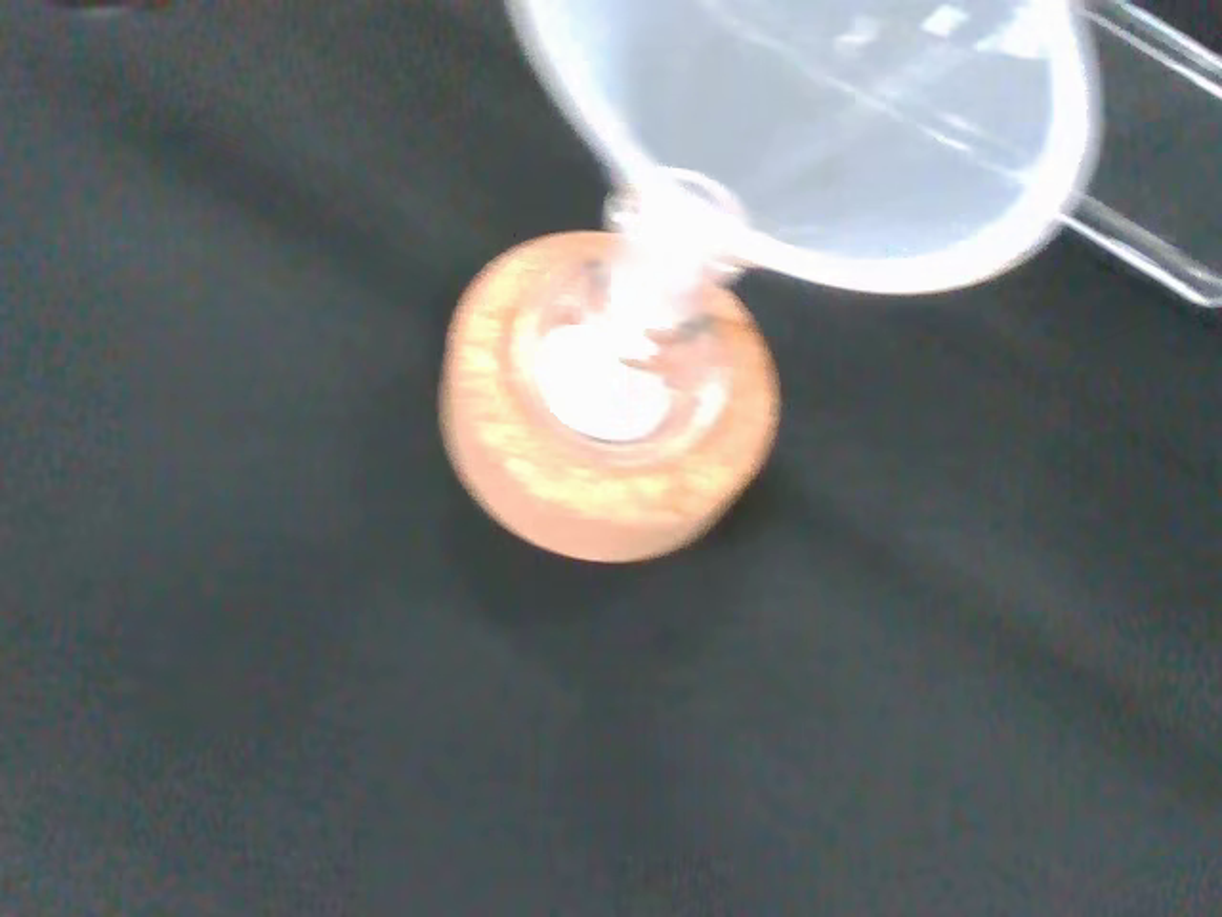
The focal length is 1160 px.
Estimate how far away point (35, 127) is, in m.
0.296
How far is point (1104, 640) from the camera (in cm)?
31.3
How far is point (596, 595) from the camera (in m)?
0.285
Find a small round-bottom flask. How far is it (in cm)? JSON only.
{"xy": [613, 392], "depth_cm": 26.9}
